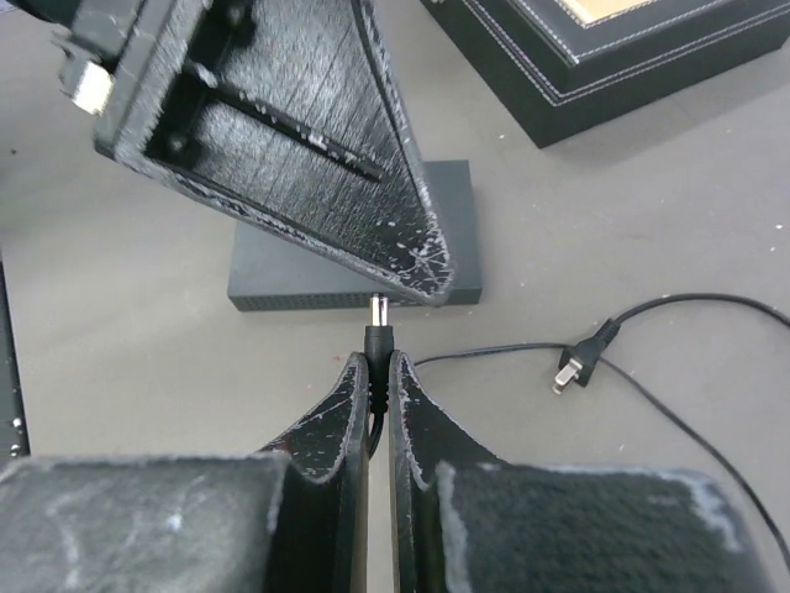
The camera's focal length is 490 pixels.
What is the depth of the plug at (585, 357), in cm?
26.7
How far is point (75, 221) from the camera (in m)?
0.353
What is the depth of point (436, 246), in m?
0.125
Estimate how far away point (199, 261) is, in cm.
33.7
